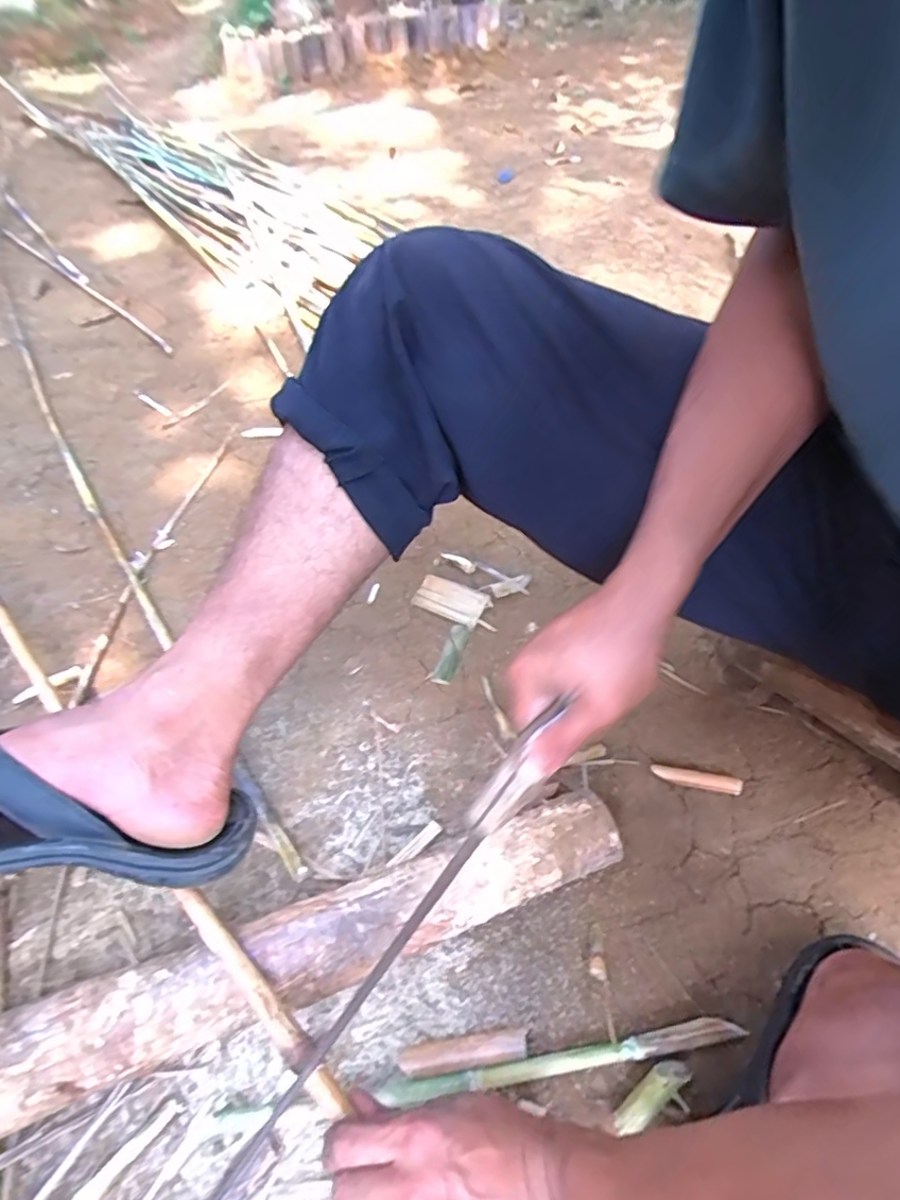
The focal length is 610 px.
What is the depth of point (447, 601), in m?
0.700
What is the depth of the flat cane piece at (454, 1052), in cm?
41.7
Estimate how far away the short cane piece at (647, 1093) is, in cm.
39.7
